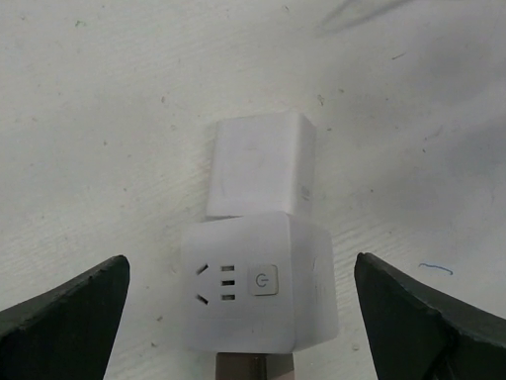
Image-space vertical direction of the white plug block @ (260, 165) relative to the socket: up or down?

up

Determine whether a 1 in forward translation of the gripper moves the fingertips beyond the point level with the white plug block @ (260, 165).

no

